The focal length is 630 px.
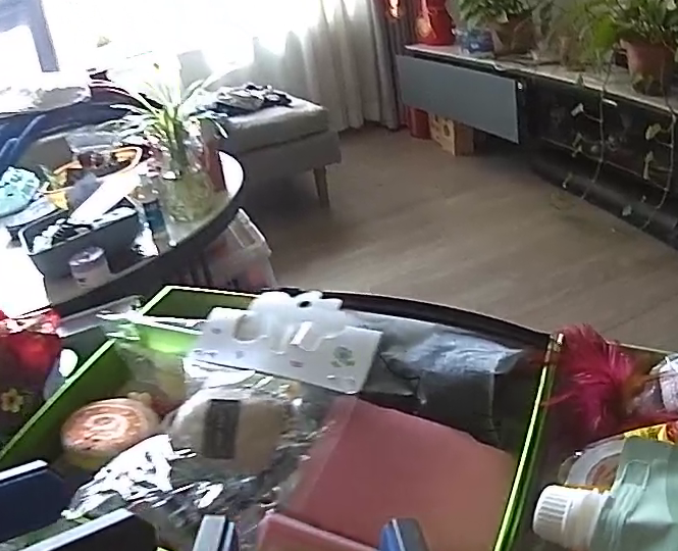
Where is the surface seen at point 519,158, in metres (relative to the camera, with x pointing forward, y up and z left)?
(2.220, 0.443, -0.660)

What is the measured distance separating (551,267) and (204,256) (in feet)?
3.010

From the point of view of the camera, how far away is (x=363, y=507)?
0.864 ft

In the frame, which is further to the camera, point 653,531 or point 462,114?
point 462,114

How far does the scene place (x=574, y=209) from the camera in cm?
181.2

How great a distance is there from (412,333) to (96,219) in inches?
28.13

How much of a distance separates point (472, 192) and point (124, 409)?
179.8cm

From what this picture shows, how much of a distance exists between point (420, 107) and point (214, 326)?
88.02 inches

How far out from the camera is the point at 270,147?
6.015ft

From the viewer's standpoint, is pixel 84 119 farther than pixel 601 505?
Yes

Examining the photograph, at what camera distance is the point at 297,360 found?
0.307 meters

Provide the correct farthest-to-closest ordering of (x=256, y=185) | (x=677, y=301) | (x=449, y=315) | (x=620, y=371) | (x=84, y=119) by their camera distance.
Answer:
(x=256, y=185) > (x=84, y=119) > (x=677, y=301) > (x=449, y=315) > (x=620, y=371)

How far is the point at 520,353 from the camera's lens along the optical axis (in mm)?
328

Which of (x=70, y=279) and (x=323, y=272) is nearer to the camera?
(x=70, y=279)

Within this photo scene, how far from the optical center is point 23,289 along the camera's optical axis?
2.957 feet

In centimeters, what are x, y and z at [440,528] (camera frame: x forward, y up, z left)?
(25.9, -11.1, -4.6)

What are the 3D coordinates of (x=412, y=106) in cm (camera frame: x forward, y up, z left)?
(246.3, 68.8, -29.6)

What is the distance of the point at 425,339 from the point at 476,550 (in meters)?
0.126

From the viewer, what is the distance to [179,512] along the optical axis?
0.252 meters

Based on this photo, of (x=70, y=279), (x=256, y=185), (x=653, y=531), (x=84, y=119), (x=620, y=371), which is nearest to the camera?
(x=653, y=531)

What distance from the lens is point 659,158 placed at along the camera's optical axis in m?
1.475

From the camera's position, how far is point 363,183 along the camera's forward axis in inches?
86.32

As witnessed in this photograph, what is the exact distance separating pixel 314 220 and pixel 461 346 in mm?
1648
